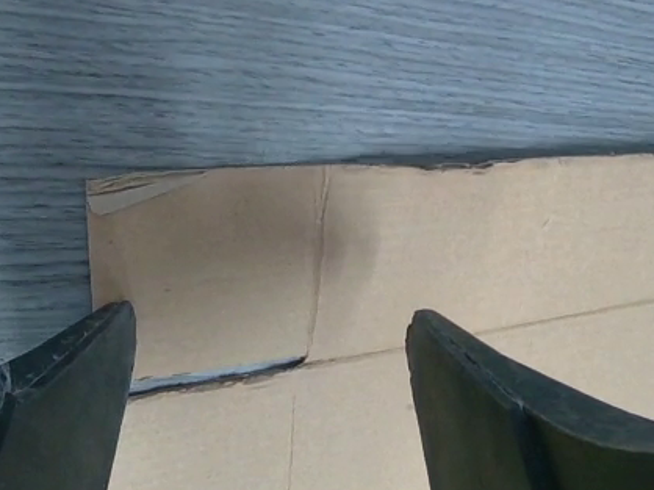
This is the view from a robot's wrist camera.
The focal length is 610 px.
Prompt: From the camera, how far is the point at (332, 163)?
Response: Approximately 16.1 centimeters.

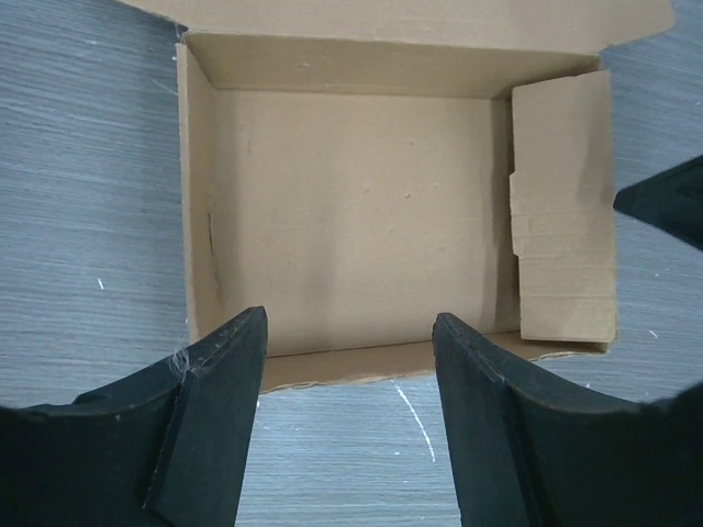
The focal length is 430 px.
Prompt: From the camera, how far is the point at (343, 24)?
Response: Approximately 22.5 centimeters.

